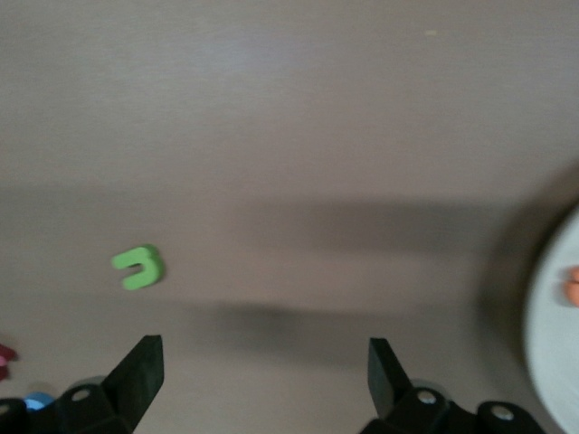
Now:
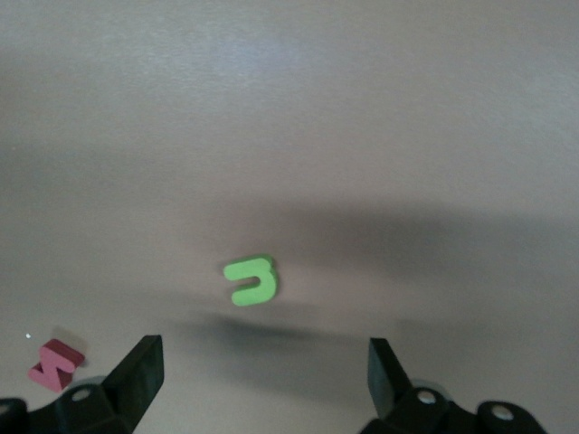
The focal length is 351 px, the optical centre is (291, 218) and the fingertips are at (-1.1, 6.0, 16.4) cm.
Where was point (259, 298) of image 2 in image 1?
[145, 282]
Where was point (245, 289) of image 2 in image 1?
[133, 275]
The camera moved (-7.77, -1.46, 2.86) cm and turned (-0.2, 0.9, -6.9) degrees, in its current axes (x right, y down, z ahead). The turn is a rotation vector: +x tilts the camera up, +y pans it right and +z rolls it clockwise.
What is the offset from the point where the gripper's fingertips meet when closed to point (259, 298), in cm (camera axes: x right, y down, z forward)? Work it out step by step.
Same point in image 1: (145, 282)
Lens distortion: small
Without the rotation = (145, 282) rotated by (0.2, -0.9, 6.9) degrees = (132, 263)
Disparity in x = 132 − 259 = -127 px
Pixels from centre = 132 − 291 = -159 px
Depth = (focal length × move right − pixels from centre × move ahead) ÷ disparity = (351 × (-7.77) − (-159) × 2.86) ÷ (-127) = (-2727.27 − (-454.74)) ÷ (-127) = -2272.53 ÷ (-127) = 17.9 cm
Right of the camera = (x − centre x) × depth ÷ focal length = (259 − 291) × 17.9 ÷ 351 = -1.6 cm
Down from the camera = (y − centre y) × depth ÷ focal length = (298 − 218) × 17.9 ÷ 351 = 4.1 cm
Offset = (right, down, depth) − fingertips = (-1.6, 4.1, 17.9) − (-1.1, 6.0, 16.4) = (-0.5, -1.9, 1.5) cm
Would the fingertips close on that exact spot? no
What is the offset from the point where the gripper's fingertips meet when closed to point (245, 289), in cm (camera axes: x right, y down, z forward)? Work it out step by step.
Same point in image 1: (133, 275)
Lens distortion: small
Without the rotation = (133, 275) rotated by (0.2, -0.9, 6.9) degrees = (121, 254)
Disparity in x = 121 − 245 = -124 px
Pixels from centre = 121 − 291 = -170 px
Depth = (focal length × move right − pixels from centre × move ahead) ÷ disparity = (351 × (-7.77) − (-170) × 2.86) ÷ (-124) = (-2727.27 − (-486.2)) ÷ (-124) = -2241.07 ÷ (-124) = 18.1 cm
Right of the camera = (x − centre x) × depth ÷ focal length = (245 − 291) × 18.1 ÷ 351 = -2.4 cm
Down from the camera = (y − centre y) × depth ÷ focal length = (289 − 218) × 18.1 ÷ 351 = 3.7 cm
Offset = (right, down, depth) − fingertips = (-2.4, 3.7, 18.1) − (-1.1, 6.0, 16.4) = (-1.3, -2.3, 1.7) cm
Would the fingertips close on that exact spot? no
